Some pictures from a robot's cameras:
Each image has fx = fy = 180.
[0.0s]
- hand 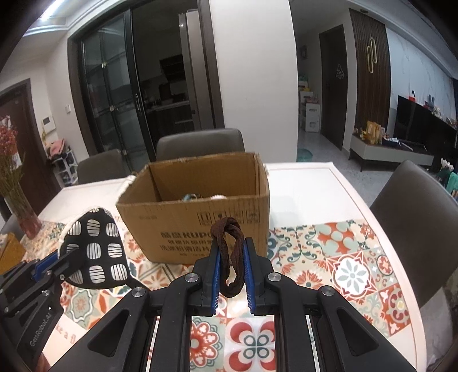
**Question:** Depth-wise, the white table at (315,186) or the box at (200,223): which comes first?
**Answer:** the box

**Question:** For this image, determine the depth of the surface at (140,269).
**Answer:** 30.8 centimetres

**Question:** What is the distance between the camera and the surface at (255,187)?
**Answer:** 36.3 centimetres

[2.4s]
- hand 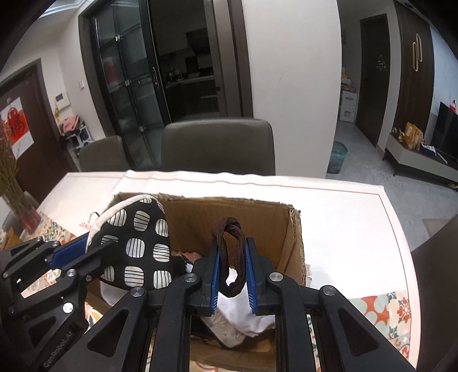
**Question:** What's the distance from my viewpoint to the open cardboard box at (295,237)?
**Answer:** 14.8 centimetres

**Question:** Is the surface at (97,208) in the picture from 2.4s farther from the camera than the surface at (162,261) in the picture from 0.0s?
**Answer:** yes

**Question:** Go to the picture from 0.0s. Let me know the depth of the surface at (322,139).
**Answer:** 281.1 centimetres

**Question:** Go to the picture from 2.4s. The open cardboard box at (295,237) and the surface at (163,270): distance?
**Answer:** 11.6 centimetres

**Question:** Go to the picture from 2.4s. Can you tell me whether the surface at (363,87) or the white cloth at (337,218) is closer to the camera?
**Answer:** the white cloth at (337,218)

